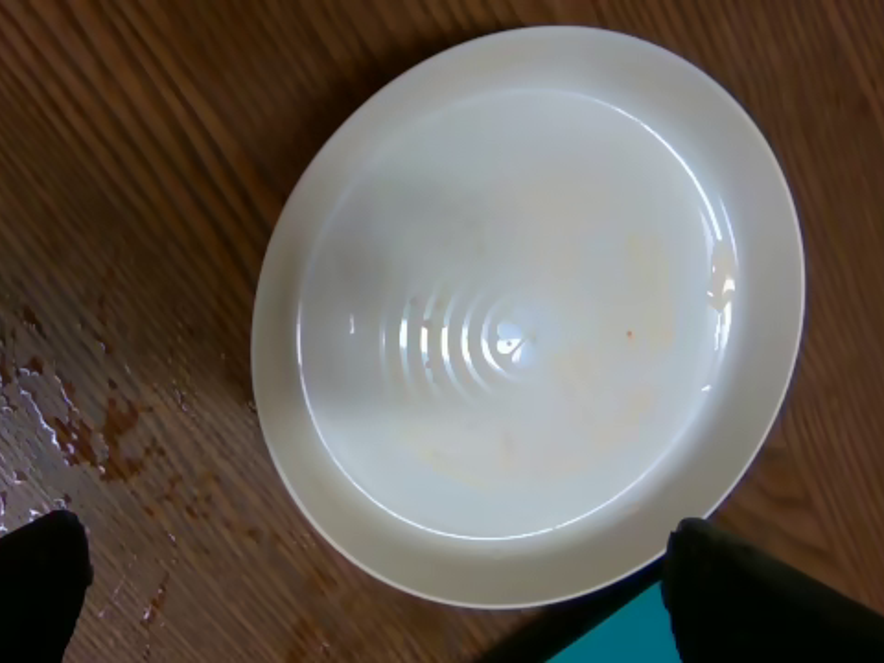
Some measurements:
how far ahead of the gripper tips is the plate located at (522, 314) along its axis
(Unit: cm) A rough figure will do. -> Approx. 12 centimeters
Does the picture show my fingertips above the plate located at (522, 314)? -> No
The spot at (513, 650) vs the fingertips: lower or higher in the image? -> Lower
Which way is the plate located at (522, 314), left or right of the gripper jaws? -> Right
